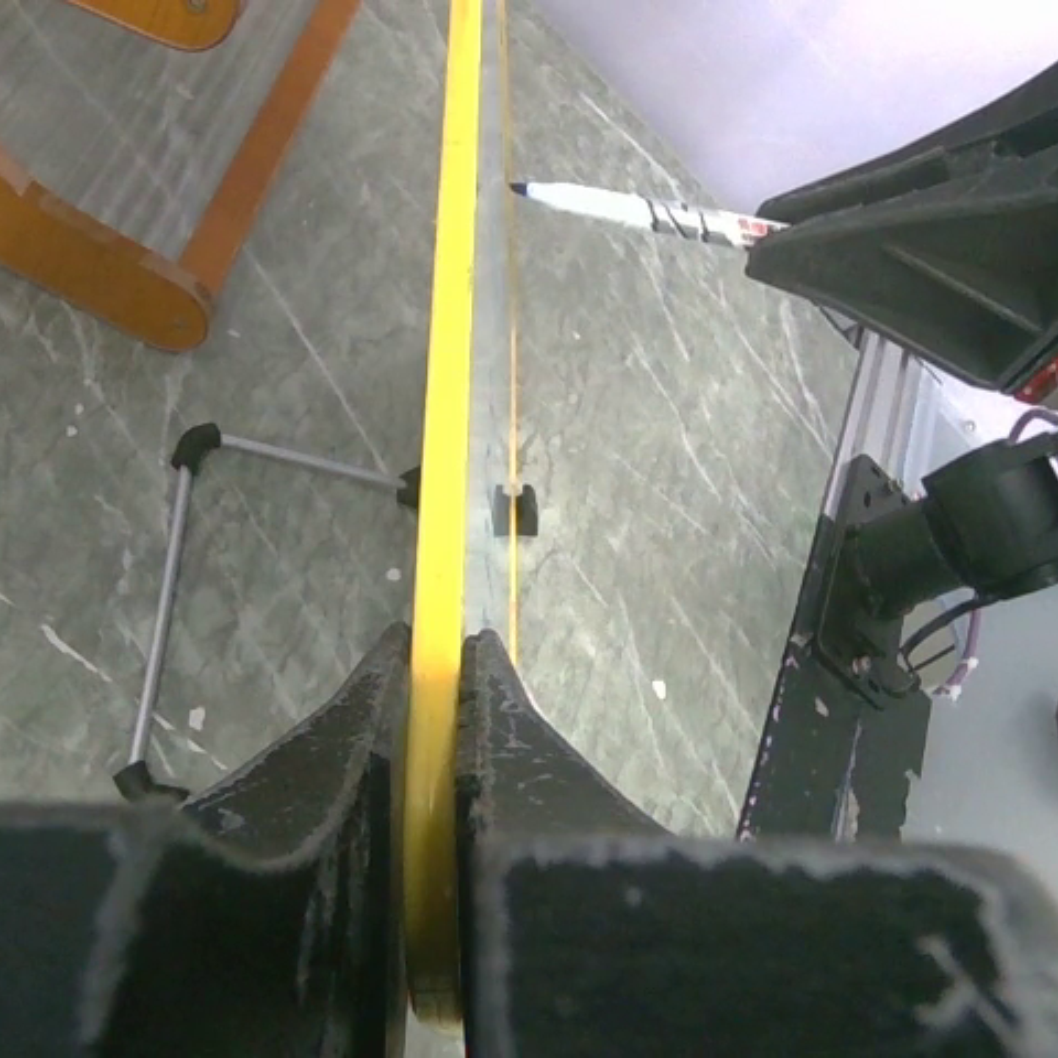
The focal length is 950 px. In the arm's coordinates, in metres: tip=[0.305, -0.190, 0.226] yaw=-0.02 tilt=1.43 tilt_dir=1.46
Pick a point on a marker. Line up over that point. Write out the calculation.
Marker: at (671, 219)
Where the gripper would land: (99, 861)
Offset right in the image ~ 0.077 m
Offset up in the image ~ 0.155 m
Image right, in the arm's axes = (cos(yaw), sin(yaw)) = (cos(-0.02), sin(-0.02)) = (1.000, -0.020)
Image up, in the arm's axes = (-sin(yaw), cos(yaw)) = (0.020, 1.000)
Move = offset right * image right + offset up * image up = 0.077 * (1.000, -0.020) + 0.155 * (0.020, 1.000) = (0.080, 0.153) m
Goal = tip + move = (0.305, -0.190) + (0.080, 0.153) = (0.385, -0.037) m
Length of the move = sqrt(0.080**2 + 0.153**2) = 0.173 m
Lined up to begin with (within 0.02 m)? 0.173 >= 0.02, so no
